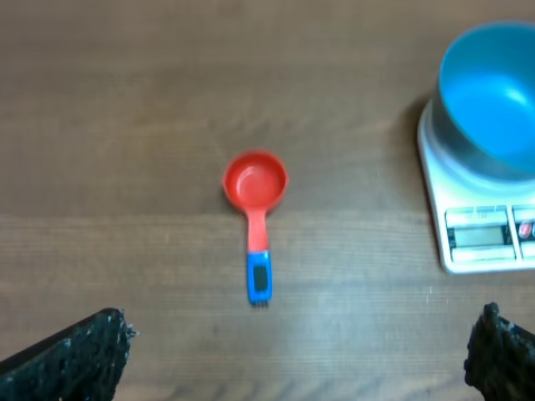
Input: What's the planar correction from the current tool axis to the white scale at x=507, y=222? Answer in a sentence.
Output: It's 21.0 cm to the right and 11.1 cm down in the gripper's frame.
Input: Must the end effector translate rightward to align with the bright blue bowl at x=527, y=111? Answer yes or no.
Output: yes
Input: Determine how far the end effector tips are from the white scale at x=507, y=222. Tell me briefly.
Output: About 34.7 cm straight-line.
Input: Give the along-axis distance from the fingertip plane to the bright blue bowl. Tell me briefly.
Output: 33.3 cm more.
